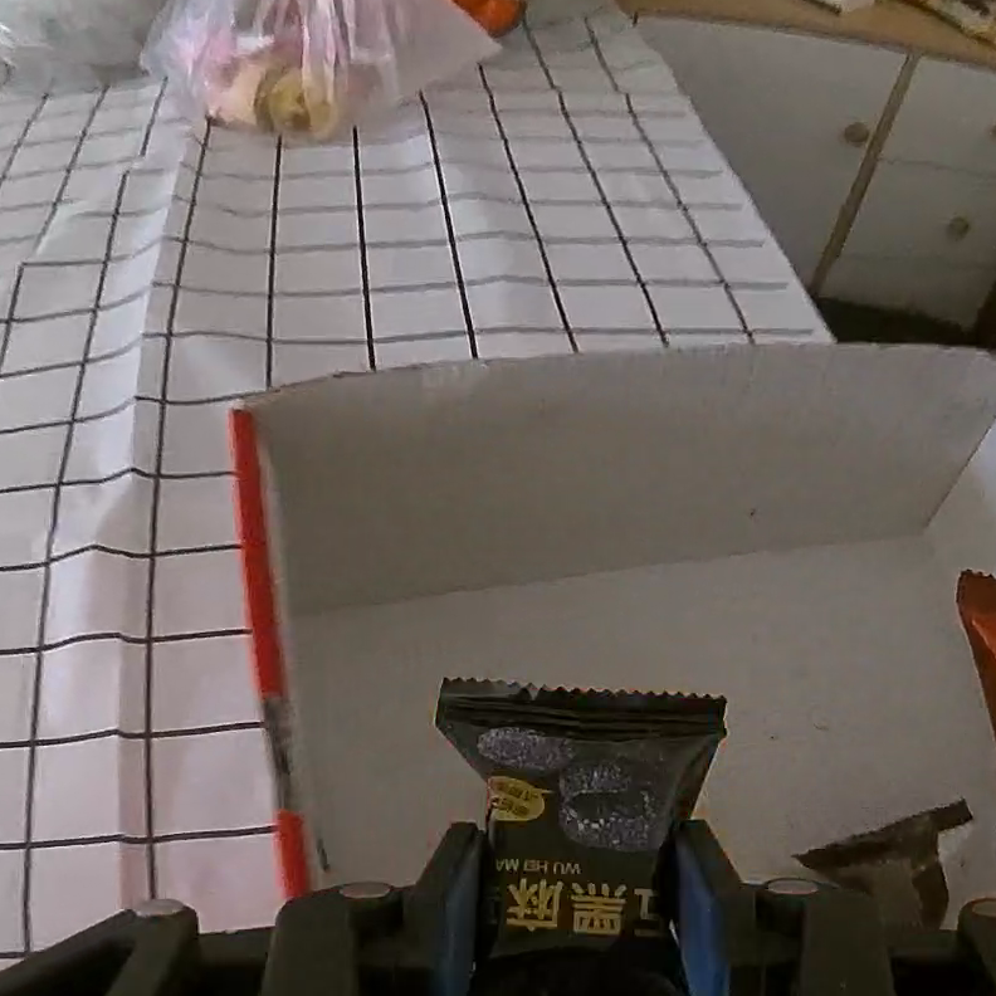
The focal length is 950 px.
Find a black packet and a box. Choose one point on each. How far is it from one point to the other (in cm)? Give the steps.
Black packet: at (590, 779), depth: about 13.3 cm
Box: at (751, 523), depth: about 35.5 cm
Difference in the image plane: about 8.7 cm
Depth difference = 35.5 - 13.3 = 22.2 cm
Straight-line distance = sqrt(difference in the image plane^2 + depth difference^2) = sqrt(8.7^2 + 22.2^2) = 23.8 cm
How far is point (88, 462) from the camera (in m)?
0.346
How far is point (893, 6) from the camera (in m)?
0.761
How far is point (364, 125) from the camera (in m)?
0.505
